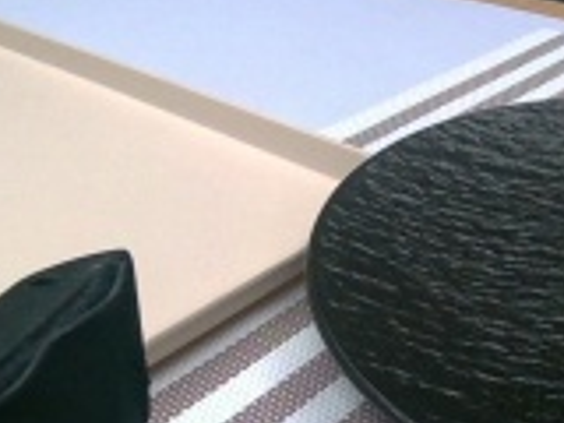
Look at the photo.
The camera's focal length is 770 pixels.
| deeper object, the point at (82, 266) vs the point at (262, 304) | The point at (262, 304). |
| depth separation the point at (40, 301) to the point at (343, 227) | 14.7 cm. |
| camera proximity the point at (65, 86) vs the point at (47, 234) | The point at (47, 234). |
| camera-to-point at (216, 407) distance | 20.2 cm. |
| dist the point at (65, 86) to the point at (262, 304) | 21.8 cm. |
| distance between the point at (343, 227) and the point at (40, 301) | 15.3 cm. |
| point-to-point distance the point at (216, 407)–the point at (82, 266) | 12.3 cm. |
